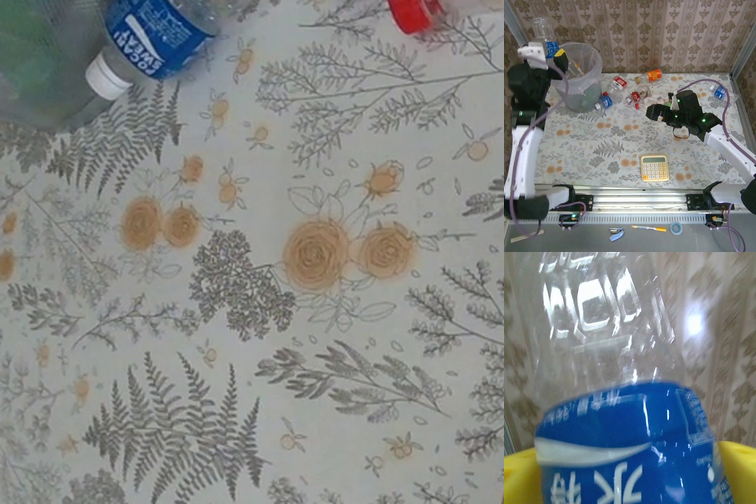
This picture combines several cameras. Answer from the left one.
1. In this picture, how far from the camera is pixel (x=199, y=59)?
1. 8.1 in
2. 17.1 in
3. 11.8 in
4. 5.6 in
2
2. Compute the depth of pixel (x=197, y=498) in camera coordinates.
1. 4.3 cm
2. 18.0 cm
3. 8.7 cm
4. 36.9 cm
4
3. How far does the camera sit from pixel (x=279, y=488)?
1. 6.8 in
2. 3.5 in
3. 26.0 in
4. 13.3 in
4
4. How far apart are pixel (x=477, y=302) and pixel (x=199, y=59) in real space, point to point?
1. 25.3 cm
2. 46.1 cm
1
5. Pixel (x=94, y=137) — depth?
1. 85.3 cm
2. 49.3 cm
2
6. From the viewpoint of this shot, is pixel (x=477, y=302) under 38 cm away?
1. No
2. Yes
2
